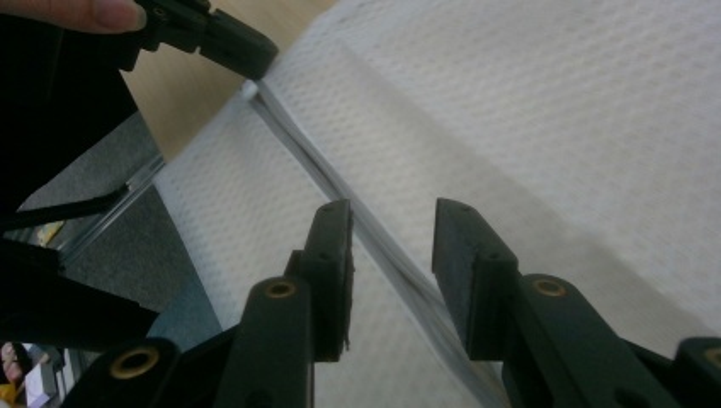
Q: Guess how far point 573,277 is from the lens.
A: 5.7 in
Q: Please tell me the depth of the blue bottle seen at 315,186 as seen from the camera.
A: not visible
